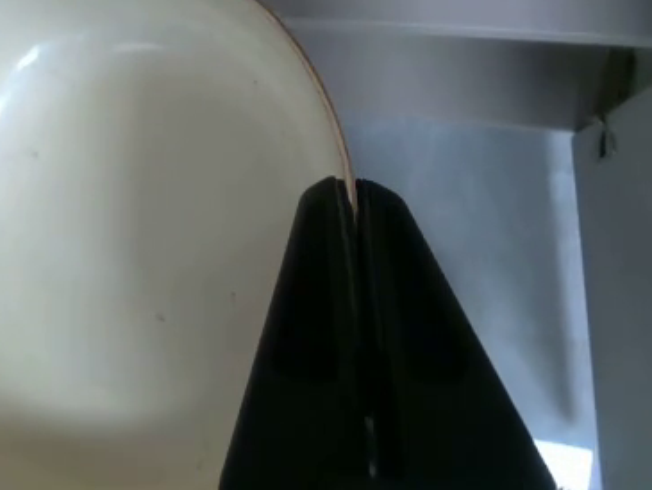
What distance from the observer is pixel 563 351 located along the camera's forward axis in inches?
29.71

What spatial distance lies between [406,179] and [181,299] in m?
0.62

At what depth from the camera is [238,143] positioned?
0.16 m

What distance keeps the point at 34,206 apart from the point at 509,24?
0.32m

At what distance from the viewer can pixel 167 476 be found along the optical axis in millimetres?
166

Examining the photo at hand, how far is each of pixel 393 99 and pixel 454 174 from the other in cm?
15.2

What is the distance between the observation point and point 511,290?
75.8cm

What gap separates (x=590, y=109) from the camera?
60.1 centimetres

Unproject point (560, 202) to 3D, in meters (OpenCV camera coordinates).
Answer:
(0.289, -0.053, 0.731)

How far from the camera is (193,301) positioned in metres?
0.17

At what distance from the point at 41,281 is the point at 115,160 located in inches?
1.70

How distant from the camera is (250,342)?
16.6cm

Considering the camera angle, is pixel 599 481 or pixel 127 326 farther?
pixel 599 481

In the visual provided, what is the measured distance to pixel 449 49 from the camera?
0.64 m

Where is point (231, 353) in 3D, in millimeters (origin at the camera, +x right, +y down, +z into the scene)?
(-27, 30, 167)

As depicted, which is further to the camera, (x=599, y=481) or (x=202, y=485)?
(x=599, y=481)

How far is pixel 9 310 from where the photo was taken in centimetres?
17.4

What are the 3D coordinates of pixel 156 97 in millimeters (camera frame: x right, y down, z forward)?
(-49, -42, 165)

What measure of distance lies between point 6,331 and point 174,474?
6.6cm
